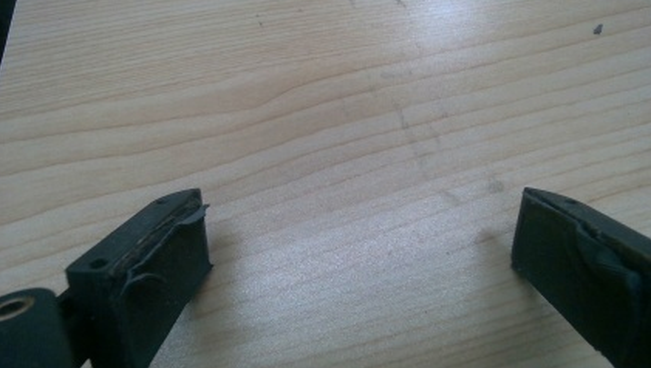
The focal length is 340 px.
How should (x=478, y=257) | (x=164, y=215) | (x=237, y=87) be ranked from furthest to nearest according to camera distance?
(x=237, y=87) → (x=478, y=257) → (x=164, y=215)

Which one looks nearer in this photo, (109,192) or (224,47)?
(109,192)

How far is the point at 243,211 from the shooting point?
0.108 metres

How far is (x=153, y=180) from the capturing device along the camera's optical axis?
0.113 m

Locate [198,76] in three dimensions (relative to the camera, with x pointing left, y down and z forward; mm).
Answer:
(51, -43, 134)

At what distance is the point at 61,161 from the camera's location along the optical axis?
0.116 metres

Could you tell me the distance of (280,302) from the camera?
0.313 feet

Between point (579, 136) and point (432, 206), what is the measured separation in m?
0.063

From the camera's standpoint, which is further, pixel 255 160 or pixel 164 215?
pixel 255 160

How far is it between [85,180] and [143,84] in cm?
4.4

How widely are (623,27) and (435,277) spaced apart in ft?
0.475

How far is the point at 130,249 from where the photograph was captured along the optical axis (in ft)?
0.202

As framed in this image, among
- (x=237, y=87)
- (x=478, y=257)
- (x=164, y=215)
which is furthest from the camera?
(x=237, y=87)

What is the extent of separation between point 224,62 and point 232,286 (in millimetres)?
90

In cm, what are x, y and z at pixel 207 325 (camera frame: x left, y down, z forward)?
(3.3, 3.9, 9.3)

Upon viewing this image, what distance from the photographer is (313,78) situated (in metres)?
0.133

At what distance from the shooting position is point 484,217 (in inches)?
4.19

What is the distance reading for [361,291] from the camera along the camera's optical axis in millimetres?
97

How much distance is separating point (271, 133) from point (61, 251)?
0.247ft

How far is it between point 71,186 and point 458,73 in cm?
14.7

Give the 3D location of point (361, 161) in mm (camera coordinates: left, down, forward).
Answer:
(-12, -8, 116)

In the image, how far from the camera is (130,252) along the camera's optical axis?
0.200 feet

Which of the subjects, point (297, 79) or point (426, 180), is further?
point (297, 79)
